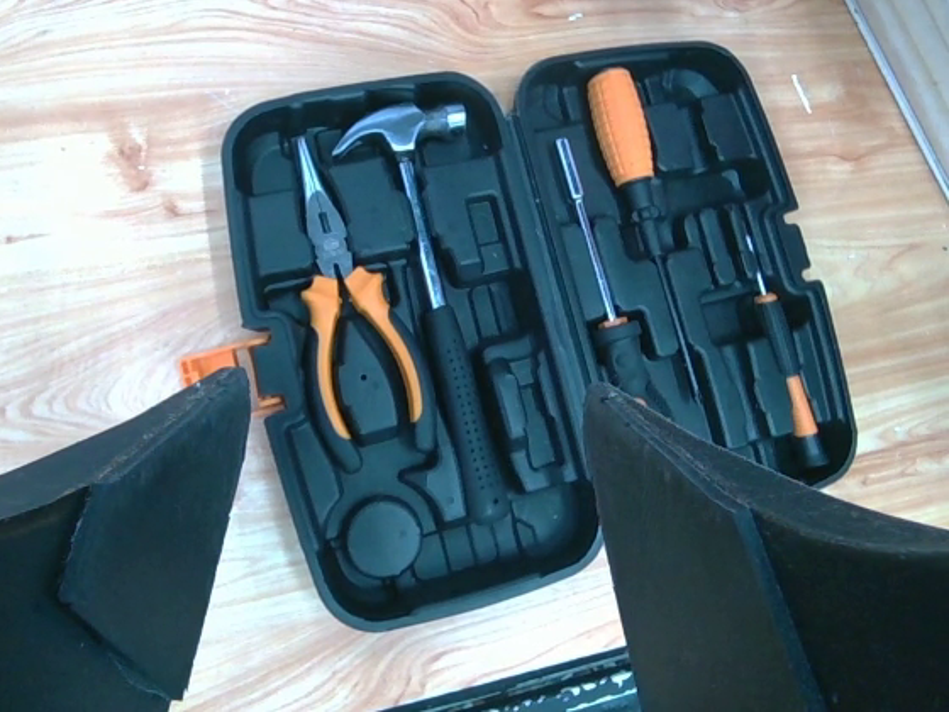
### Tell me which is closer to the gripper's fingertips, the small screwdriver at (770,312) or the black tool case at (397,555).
black tool case

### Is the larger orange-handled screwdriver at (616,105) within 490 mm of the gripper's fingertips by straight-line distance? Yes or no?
Yes

